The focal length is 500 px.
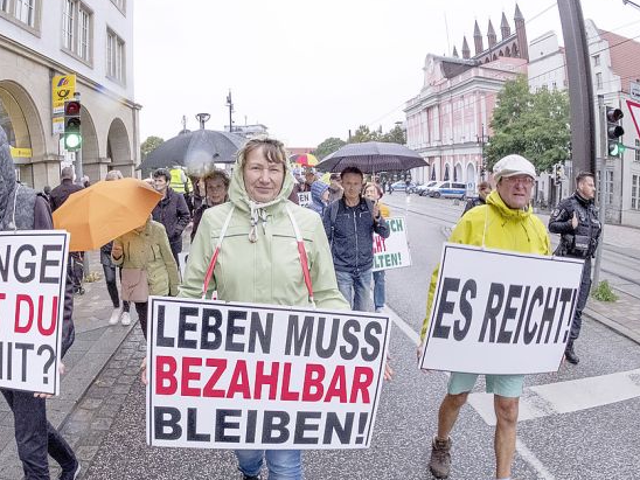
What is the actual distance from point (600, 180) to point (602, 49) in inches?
1373

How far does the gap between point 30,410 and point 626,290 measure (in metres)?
11.3

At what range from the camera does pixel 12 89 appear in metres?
11.7

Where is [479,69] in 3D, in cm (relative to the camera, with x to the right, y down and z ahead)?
(1869, -2070, 6650)

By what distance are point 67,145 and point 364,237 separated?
5.65 metres

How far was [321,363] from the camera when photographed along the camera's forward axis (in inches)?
91.3

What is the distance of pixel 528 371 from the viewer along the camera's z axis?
3048mm

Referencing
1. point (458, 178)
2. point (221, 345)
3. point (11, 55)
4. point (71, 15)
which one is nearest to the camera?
point (221, 345)

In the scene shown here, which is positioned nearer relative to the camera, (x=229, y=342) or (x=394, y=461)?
(x=229, y=342)

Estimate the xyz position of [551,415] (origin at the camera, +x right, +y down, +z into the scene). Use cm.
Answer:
(192, 151, 456)

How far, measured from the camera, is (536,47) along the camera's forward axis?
54.6m

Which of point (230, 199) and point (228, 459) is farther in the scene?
point (228, 459)

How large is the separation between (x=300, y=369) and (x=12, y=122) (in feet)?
45.0

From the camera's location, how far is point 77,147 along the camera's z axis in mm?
8218

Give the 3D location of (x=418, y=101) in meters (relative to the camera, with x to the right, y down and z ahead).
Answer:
(14.44, -21.43, 82.51)

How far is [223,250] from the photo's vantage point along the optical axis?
7.76ft

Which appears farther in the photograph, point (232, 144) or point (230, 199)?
point (232, 144)

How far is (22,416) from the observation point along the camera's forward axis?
2.21 meters

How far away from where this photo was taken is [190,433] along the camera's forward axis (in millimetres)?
2219

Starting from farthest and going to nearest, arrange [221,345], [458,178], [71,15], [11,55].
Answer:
[458,178] → [71,15] → [11,55] → [221,345]

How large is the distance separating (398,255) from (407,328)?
1.22 m

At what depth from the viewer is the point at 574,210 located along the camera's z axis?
19.4 ft

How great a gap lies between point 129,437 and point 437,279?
8.74ft
